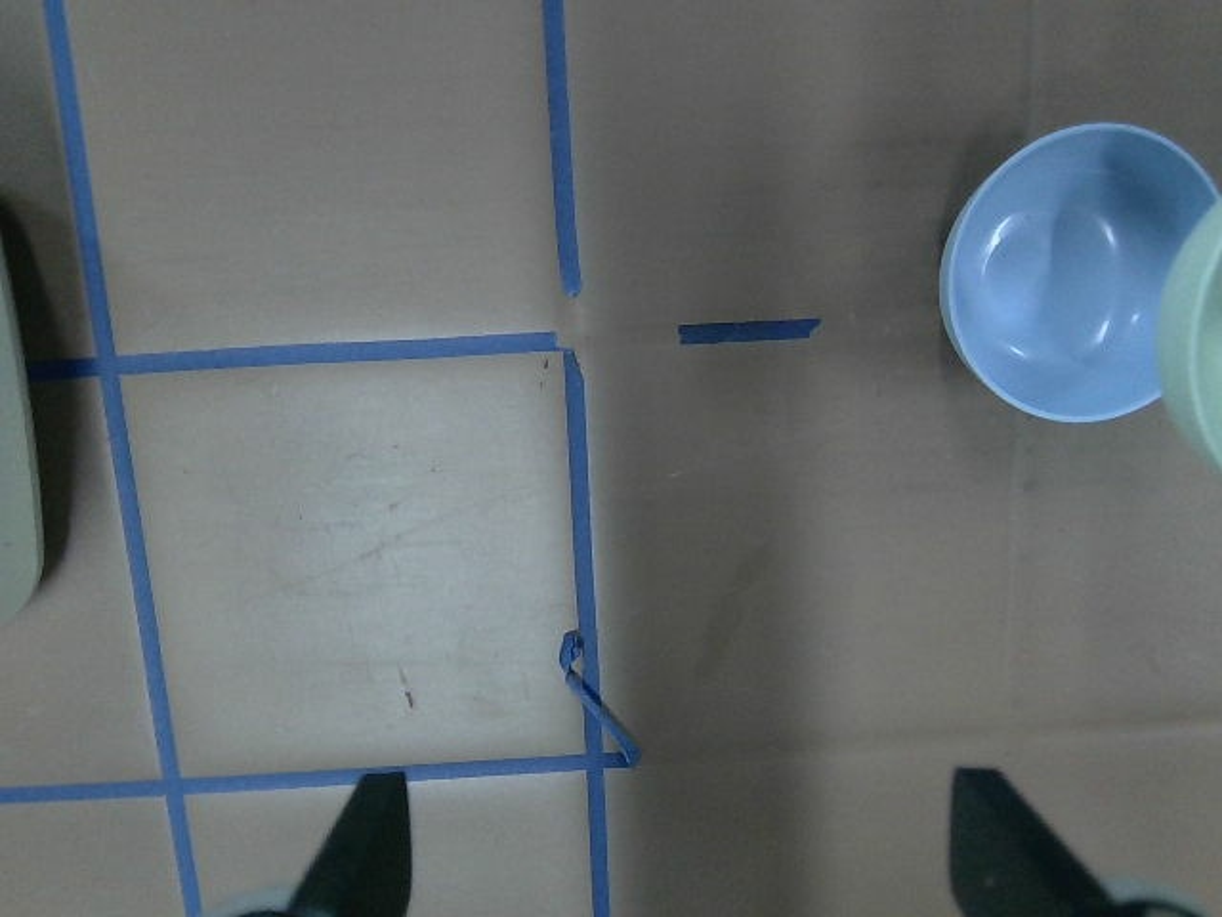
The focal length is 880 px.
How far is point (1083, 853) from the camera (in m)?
0.526
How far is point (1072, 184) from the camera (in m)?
0.435
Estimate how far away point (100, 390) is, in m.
0.457
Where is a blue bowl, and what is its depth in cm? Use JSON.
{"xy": [1060, 272], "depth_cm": 45.3}
